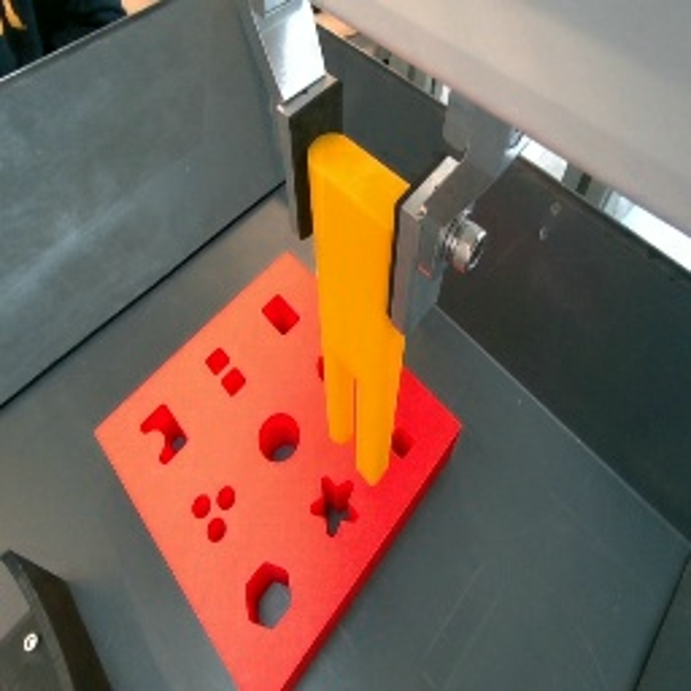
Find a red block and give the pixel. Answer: (408, 446)
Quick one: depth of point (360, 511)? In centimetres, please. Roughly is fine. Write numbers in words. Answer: Thirty-four centimetres
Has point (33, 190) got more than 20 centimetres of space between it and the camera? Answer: Yep
